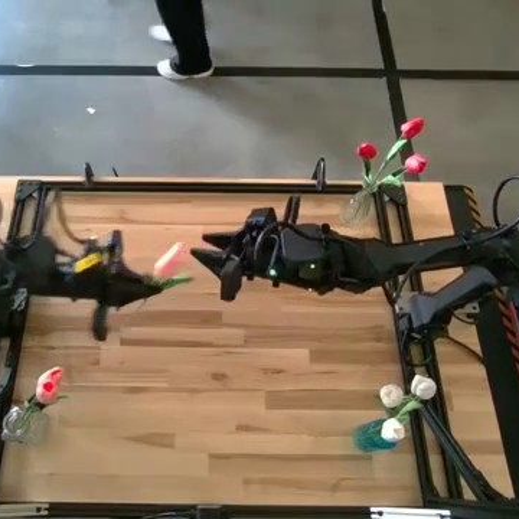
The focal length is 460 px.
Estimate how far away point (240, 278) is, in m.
0.644
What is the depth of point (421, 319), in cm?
89.2
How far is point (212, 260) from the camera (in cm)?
71.1
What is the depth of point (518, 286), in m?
0.689
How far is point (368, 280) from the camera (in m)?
0.658
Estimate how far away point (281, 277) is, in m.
0.683
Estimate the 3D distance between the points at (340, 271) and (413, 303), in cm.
37.9
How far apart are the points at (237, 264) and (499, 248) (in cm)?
36.3
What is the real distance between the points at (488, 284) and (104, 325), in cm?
60.5
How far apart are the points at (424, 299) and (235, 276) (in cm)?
47.7
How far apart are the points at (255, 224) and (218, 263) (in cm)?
9.7
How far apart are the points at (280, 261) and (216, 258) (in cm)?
9.6
